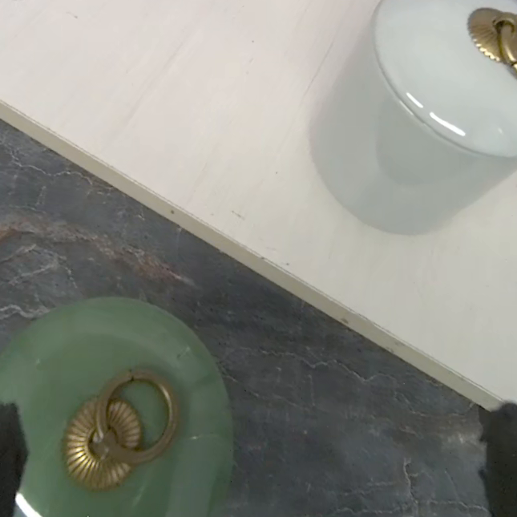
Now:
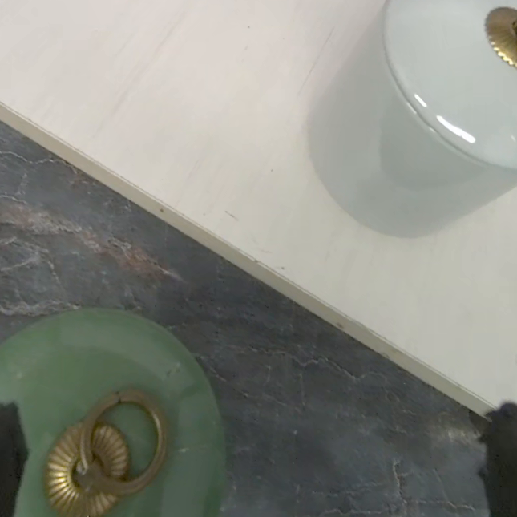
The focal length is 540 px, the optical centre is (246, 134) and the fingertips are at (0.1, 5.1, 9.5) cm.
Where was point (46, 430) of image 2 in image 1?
[61, 412]
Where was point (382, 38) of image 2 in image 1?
[373, 41]
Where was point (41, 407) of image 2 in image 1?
[55, 392]
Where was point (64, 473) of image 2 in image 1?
[81, 443]
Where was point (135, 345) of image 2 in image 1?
[147, 330]
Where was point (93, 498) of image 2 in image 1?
[108, 468]
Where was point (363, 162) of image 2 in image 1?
[362, 163]
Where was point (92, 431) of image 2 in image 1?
[107, 406]
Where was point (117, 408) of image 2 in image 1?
[130, 384]
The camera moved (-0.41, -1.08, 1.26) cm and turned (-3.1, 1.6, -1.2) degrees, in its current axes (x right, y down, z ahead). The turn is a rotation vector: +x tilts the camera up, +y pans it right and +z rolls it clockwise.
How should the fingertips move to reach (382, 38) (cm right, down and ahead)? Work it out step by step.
Same point in image 1: (373, 41)
Lens distortion: small
With the camera's turn undone = (373, 41) rotated by (3.1, -1.6, 1.2) degrees = (361, 14)
Disparity in y = 14 - 38 = -24 px
Pixels from centre = 14 - 134 = -120 px
Depth = (focal length * move down - pixels from centre * move ahead) / disparity = (540 * (-1.08) - (-120) * 1.26) / (-24) = (-583.2 - (-151.2)) / (-24) = -432 / (-24) = 18.0 cm
Right of the camera ≈ 4.6 cm
Down from the camera ≈ -3.0 cm
From the fingertips = (right, down, depth) - fingertips = (4.6, -3.0, 18.0) - (0.1, 5.1, 9.5) = (4.5, -8.1, 8.5) cm
Between the fingers? no
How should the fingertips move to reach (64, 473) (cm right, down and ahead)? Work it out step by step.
Same point in image 1: (81, 443)
Lens distortion: small
With the camera's turn undone = (81, 443) rotated by (3.1, -1.6, 1.2) degrees = (63, 404)
Disparity in y = 404 - 473 = -69 px
Pixels from centre = 404 - 134 = 270 px
Depth = (focal length * move down - pixels from centre * move ahead) / disparity = (540 * (-1.08) - 270 * 1.26) / (-69) = (-583.2 - 340.2) / (-69) = -923.4 / (-69) = 13.4 cm
Right of the camera ≈ -4.5 cm
Down from the camera ≈ 7.9 cm
From the fingertips = (right, down, depth) - fingertips = (-4.5, 7.9, 13.4) - (0.1, 5.1, 9.5) = (-4.6, 2.8, 3.9) cm
Between the fingers? no
